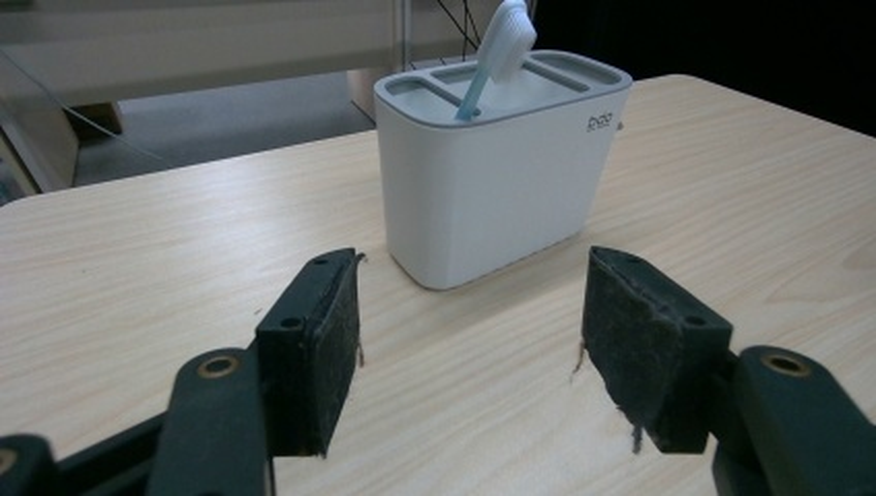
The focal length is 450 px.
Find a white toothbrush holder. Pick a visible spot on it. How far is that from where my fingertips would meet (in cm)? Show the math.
Where the fingertips would meet: at (476, 277), depth ≈ 11.4 cm
White toothbrush holder: at (496, 170), depth ≈ 23.3 cm
Forward = object depth − fingertip depth = 23.3 − 11.4 = 11.9 cm
Right of the fingertips ≈ 2.1 cm
Down from the fingertips ≈ -4.8 cm
Straight-line distance = √(forward² + right² + down²) = √(11.9² + 2.1² + (-4.8)²) = 13.0 cm
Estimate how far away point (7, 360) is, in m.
0.23
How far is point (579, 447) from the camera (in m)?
0.20
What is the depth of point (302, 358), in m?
0.07
